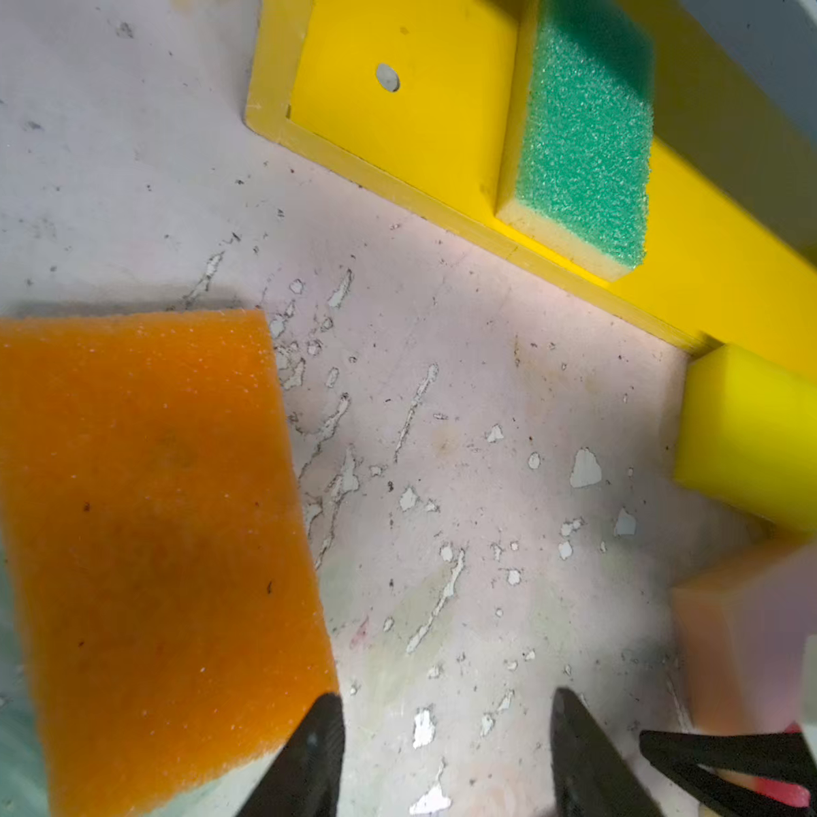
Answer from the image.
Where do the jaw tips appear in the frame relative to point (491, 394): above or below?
In the frame, the jaw tips are below point (491, 394).

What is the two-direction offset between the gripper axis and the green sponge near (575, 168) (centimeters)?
To center the green sponge near (575, 168) on the tool axis, the gripper moves 5.8 centimeters to the right and 9.9 centimeters up.

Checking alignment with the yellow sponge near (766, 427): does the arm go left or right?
Easy: right.

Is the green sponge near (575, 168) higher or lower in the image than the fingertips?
In the image, the green sponge near (575, 168) appears higher than the fingertips.

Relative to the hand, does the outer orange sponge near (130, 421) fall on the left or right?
Left, as far as I can tell.

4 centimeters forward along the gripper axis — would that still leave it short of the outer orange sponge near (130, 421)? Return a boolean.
True

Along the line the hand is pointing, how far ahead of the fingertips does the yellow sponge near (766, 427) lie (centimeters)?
The yellow sponge near (766, 427) is 15.3 centimeters ahead.

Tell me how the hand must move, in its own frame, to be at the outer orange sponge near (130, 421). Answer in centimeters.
Move 8.2 centimeters to the left, 3.9 centimeters up and 5.2 centimeters forward.

